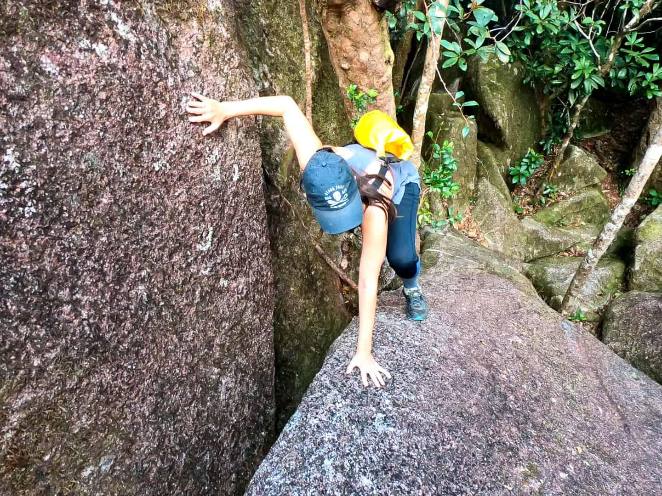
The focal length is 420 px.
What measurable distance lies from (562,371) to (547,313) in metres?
0.99

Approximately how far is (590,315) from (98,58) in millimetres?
6412

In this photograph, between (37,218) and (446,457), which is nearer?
(37,218)

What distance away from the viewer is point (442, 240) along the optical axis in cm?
544

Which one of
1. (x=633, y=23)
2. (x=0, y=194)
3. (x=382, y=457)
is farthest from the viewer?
(x=633, y=23)

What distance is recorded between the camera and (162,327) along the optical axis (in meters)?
2.21

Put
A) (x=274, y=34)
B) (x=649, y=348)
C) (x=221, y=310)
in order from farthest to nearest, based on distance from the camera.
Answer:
1. (x=649, y=348)
2. (x=274, y=34)
3. (x=221, y=310)

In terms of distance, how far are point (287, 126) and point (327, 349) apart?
2020 mm

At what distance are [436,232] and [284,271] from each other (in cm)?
298

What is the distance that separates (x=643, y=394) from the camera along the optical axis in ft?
11.6

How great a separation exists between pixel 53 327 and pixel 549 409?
2.94m

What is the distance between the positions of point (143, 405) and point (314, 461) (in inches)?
34.4

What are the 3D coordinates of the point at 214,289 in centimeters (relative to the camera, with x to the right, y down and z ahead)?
(-66, 24, 249)

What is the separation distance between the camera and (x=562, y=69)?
6.71 meters

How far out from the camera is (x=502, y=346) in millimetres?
3236

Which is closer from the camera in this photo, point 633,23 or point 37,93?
point 37,93

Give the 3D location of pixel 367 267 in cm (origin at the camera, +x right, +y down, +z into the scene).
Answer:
(22, 11, 238)

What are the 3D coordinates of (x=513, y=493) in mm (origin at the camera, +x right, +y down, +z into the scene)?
(973, 1311, 2147)

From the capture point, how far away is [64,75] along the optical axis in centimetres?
176

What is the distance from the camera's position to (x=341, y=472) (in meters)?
2.01

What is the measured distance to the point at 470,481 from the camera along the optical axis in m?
2.12

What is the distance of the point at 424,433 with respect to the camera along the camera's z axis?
2252 millimetres

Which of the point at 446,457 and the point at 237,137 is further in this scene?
the point at 237,137
